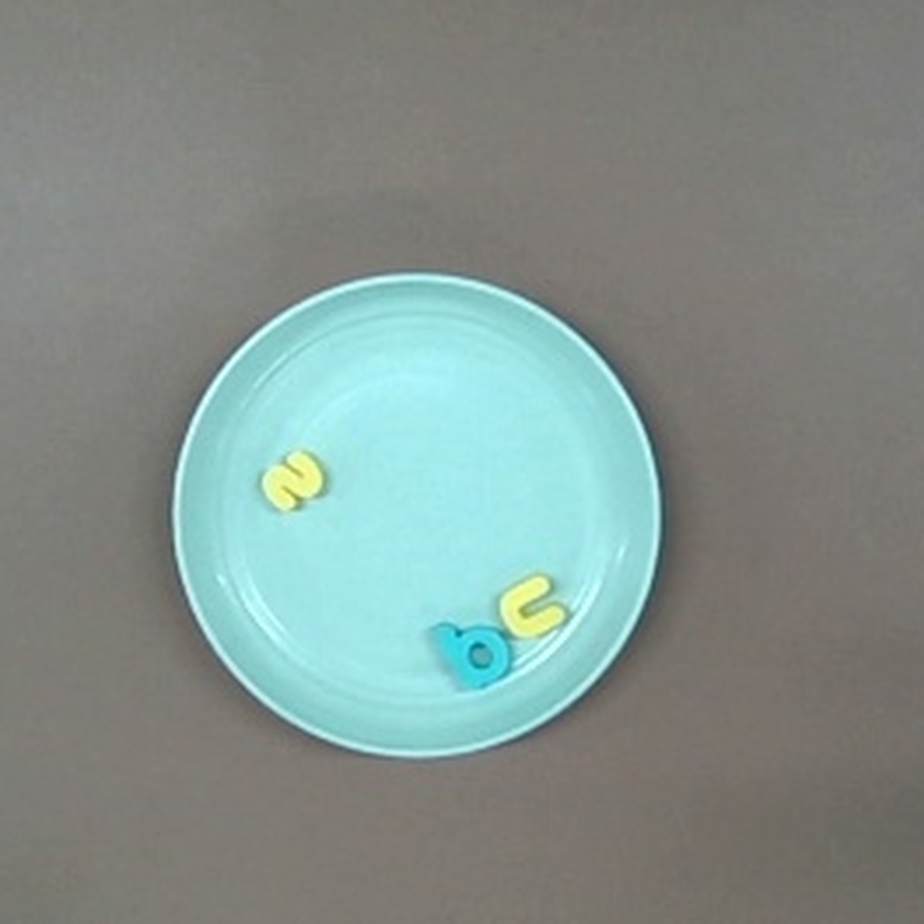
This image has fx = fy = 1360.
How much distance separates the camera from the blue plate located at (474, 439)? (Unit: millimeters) 568 mm
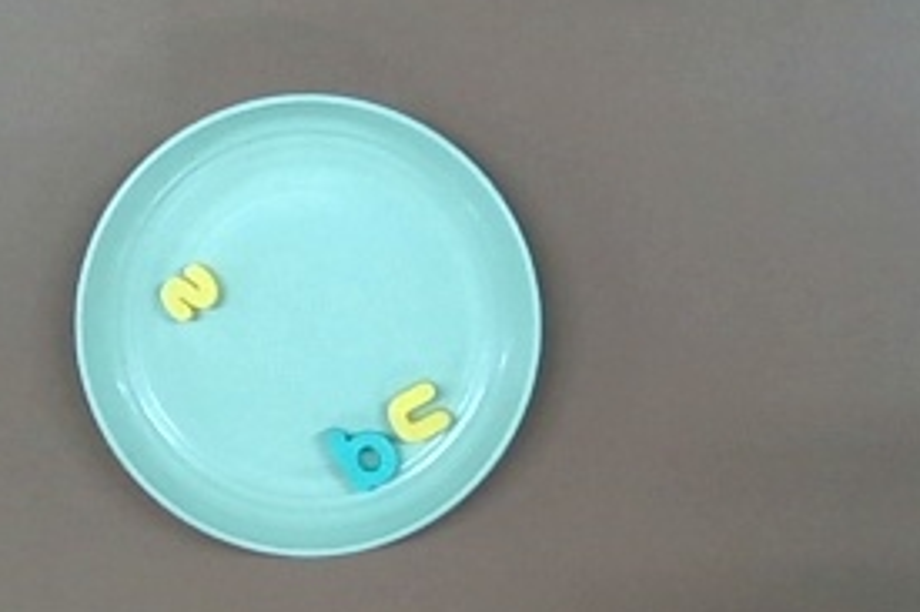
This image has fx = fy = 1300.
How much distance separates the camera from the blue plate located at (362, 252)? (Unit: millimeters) 568 mm
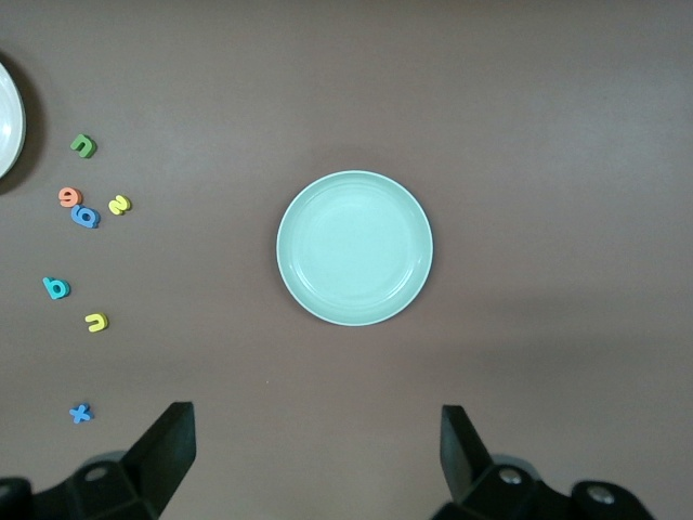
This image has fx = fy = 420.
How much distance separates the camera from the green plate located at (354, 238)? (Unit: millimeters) 552 mm
